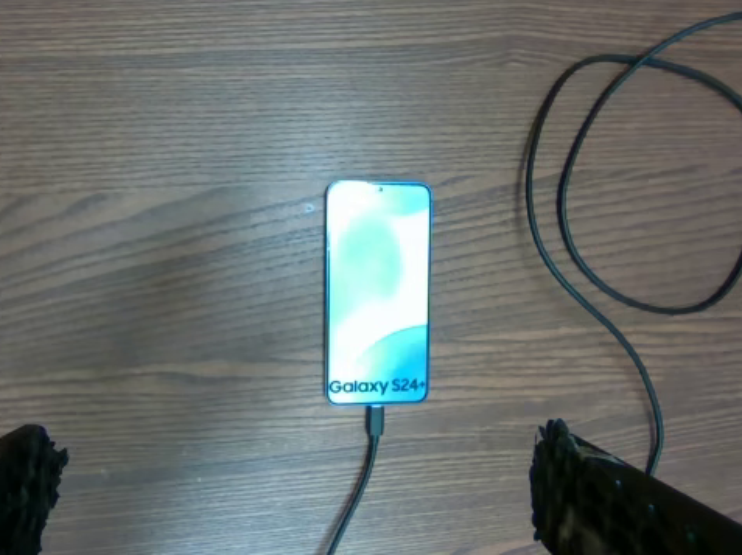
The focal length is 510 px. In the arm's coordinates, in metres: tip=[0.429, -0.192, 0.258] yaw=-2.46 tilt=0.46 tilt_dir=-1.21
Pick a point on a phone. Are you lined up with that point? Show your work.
Phone: at (378, 212)
Spot straight below the gripper: (242, 316)
Gap right in the picture ≈ 0.094 m
Gap up in the picture ≈ 0.073 m
Picture right, in the arm's axes = (cos(yaw), sin(yaw)) = (cos(-2.46), sin(-2.46)) = (-0.777, -0.630)
Picture up, in the arm's axes = (-sin(yaw), cos(yaw)) = (0.630, -0.777)
Move = gap right · picture right + gap up · picture up = 0.094 · (-0.777, -0.630) + 0.073 · (0.630, -0.777) = (-0.027, -0.116) m
Goal = tip + move = (0.429, -0.192) + (-0.027, -0.116) = (0.402, -0.308) m
Distance to move = √((-0.027)² + (-0.116)²) = 0.119 m
Lined up (within 0.02 m)? 0.119 ≥ 0.02, so no
